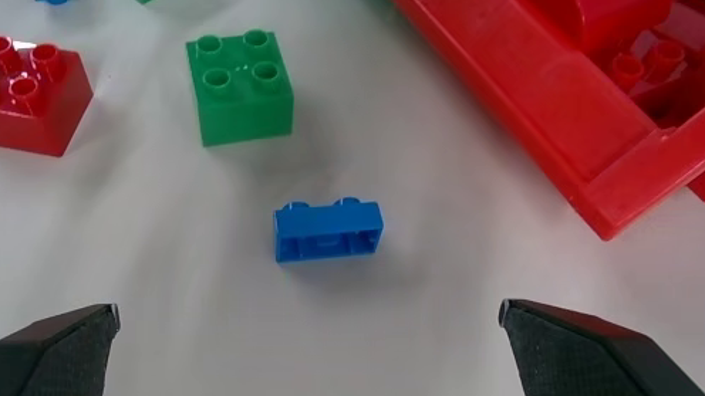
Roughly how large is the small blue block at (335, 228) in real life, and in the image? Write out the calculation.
True size ≈ 3.3 cm
Edge pixels: (274, 234), (383, 225)
Size in the image = sqrt((383 - 274)^2 + (234 - 225)^2) = 109 px
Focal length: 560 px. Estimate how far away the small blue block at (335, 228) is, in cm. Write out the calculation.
Depth = focal length * true size / size in the image = 560 * 3.3 / 109 = 17.0 cm
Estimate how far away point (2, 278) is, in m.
0.176
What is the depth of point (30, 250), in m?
0.180
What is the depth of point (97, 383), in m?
0.090
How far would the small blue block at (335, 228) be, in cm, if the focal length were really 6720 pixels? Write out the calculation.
Depth = focal length * true size / size in the image = 6720 * 3.3 / 109 = 203.4 cm
